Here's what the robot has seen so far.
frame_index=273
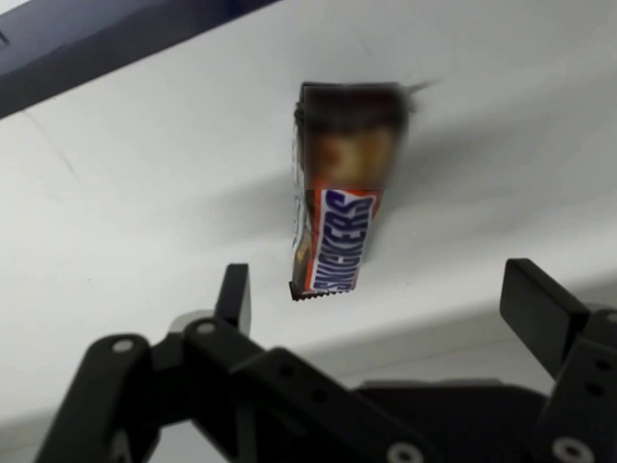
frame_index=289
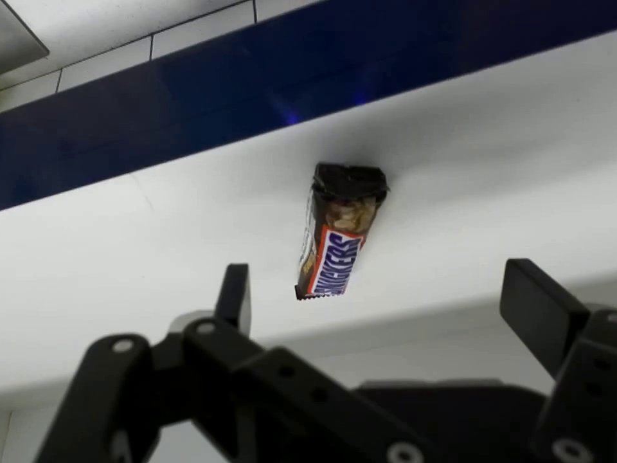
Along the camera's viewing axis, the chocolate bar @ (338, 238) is 21.9 centimetres out.
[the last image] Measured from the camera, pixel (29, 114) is 25.1 centimetres away.
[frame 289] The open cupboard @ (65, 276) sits 27.1 centimetres from the camera.
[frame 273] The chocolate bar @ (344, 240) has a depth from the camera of 16.7 centimetres.
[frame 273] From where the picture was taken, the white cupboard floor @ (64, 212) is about 17.2 centimetres away.
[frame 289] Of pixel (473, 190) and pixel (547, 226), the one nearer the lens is pixel (473, 190).
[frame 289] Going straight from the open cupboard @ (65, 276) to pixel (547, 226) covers 28.7 centimetres.
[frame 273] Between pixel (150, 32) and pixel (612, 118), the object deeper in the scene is pixel (612, 118).
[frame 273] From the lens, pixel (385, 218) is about 20.9 centimetres away.
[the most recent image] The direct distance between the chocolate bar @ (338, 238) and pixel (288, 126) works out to 5.8 centimetres.
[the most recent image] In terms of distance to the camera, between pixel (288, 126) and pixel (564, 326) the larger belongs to pixel (288, 126).
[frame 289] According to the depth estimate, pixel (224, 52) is 22.9 centimetres from the camera.
